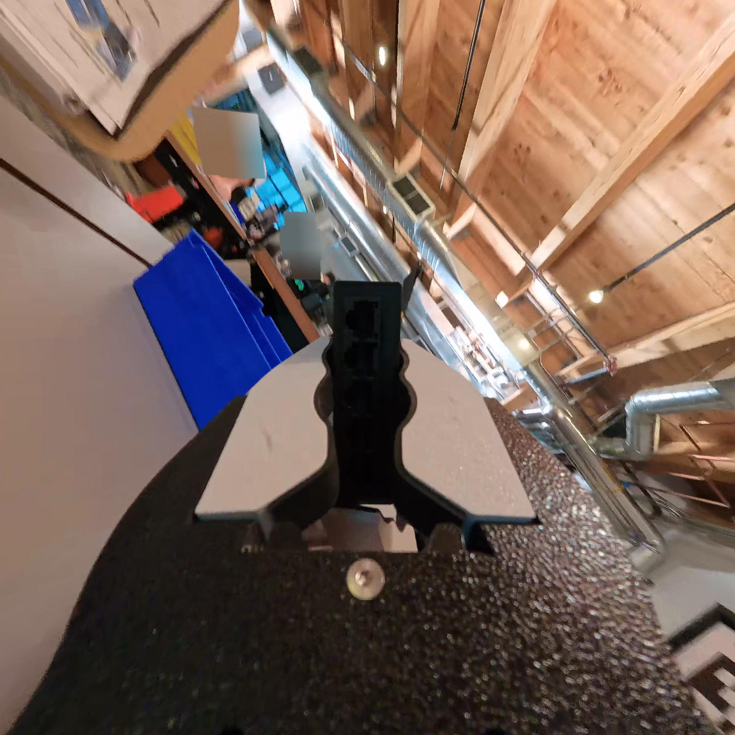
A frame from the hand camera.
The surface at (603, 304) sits 3.17 meters from the camera.
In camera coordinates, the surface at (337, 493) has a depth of 0.08 meters.
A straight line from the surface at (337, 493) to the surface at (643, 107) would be 3.21 meters long.
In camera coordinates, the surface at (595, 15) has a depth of 2.01 meters.
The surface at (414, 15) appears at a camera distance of 2.91 meters.
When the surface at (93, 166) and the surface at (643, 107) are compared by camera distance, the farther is the surface at (93, 166).
